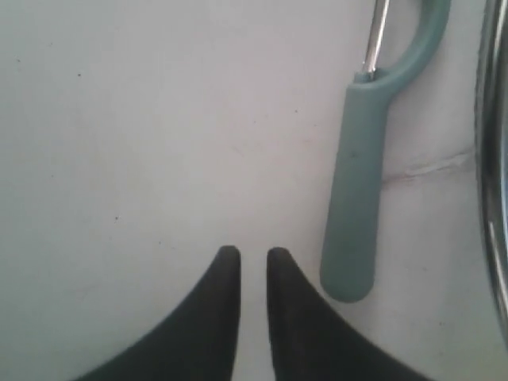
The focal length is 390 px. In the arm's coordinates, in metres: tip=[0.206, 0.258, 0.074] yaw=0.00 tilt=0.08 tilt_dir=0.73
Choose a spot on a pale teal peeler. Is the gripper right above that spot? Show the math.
Pale teal peeler: at (356, 182)
Going straight down, the gripper lands at: (246, 203)
Error right in the picture: about 0.044 m
Error up in the picture: about 0.017 m
Picture right, in the arm's axes = (cos(yaw), sin(yaw)) = (cos(0.00), sin(0.00)) = (1.000, 0.000)
Picture up, in the arm's axes = (-sin(yaw), cos(yaw)) = (0.000, 1.000)
Move = error right * picture right + error up * picture up = 0.044 * (1.000, 0.000) + 0.017 * (0.000, 1.000) = (0.044, 0.017) m
New position = tip + move = (0.206, 0.258) + (0.044, 0.017) = (0.250, 0.275) m
Length of the move = sqrt(0.044^2 + 0.017^2) = 0.047 m
Lined up (within 0.02 m)? 0.047 >= 0.02, so no
